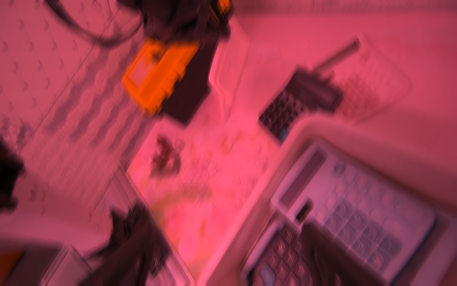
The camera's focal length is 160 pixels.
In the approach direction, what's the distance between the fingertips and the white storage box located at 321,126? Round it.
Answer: ~5 inches.
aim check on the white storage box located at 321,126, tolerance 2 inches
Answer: No.
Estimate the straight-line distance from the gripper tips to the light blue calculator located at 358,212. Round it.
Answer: ~8 inches.
